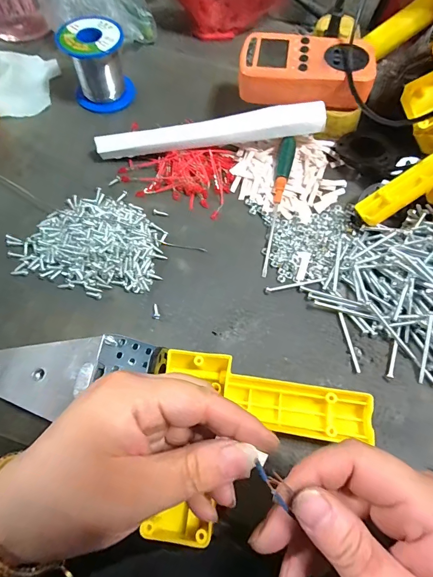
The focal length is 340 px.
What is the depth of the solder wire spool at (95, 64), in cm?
37.1
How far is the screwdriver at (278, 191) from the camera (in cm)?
33.0
